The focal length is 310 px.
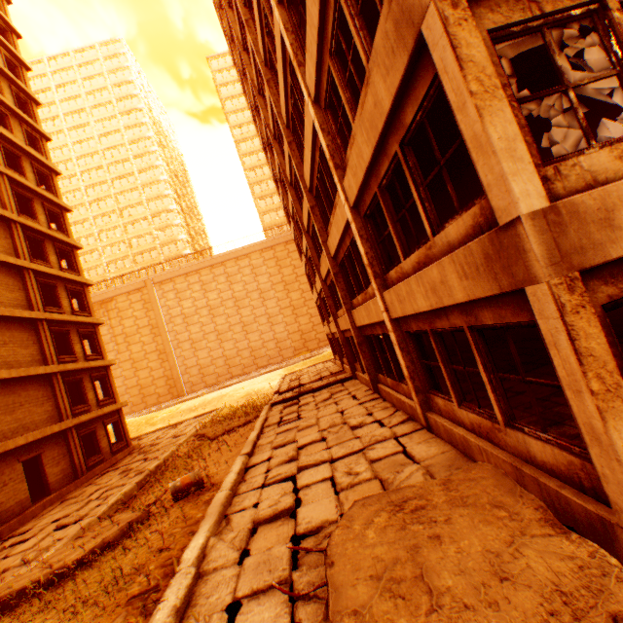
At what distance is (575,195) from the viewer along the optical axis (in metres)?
3.08

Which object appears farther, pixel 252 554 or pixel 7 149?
pixel 7 149

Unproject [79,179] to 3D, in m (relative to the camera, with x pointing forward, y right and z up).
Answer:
(57.75, -43.04, 24.45)

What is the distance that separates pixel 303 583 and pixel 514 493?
9.27 ft

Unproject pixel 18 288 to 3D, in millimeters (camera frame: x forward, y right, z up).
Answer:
(17000, -15964, 1248)

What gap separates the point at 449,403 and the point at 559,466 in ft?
8.52

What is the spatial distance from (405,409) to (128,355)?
47.8 meters

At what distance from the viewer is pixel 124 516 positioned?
8.64 metres

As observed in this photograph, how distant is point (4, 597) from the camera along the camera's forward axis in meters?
6.01

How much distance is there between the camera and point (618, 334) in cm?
843

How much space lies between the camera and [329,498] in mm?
5754

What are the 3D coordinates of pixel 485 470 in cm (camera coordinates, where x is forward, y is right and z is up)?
(428, 239, -219)

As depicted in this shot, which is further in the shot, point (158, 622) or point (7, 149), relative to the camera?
point (7, 149)

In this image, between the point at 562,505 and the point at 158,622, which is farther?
the point at 158,622

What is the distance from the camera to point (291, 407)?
50.6 ft

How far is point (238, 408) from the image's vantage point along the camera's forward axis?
21.8m

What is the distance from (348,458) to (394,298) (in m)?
3.92

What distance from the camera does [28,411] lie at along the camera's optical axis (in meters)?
15.2

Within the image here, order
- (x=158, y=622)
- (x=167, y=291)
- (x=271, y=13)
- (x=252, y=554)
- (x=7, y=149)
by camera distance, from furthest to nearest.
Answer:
(x=167, y=291) > (x=7, y=149) > (x=271, y=13) > (x=252, y=554) > (x=158, y=622)

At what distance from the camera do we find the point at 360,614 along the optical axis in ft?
9.09

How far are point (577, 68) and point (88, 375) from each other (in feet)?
83.6

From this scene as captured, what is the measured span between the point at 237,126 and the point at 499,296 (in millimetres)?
68615

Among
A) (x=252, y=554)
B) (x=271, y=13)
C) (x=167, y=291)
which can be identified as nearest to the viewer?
(x=252, y=554)
